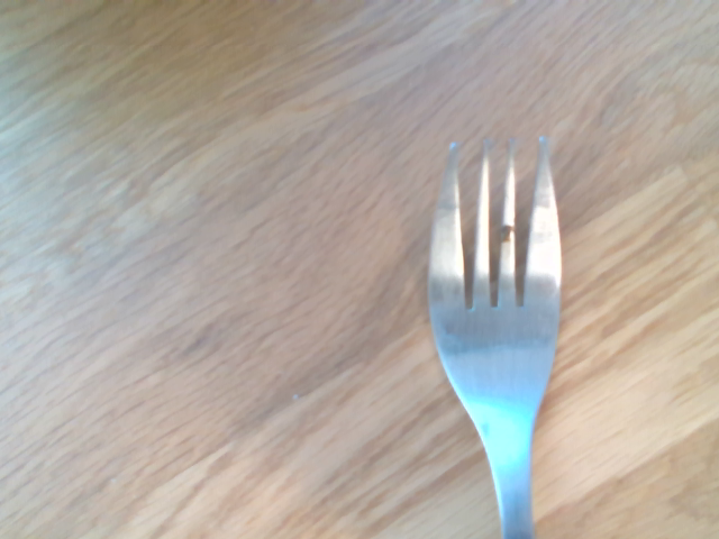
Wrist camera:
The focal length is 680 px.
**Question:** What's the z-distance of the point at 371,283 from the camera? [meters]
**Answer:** 0.146m.

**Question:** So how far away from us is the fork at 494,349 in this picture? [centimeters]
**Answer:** 14.2cm.

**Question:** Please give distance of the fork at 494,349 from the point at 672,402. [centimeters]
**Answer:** 3.9cm.

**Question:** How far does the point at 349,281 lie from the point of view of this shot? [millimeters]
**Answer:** 146mm.

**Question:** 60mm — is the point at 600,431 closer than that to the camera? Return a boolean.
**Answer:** False

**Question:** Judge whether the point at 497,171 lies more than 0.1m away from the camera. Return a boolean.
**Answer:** True

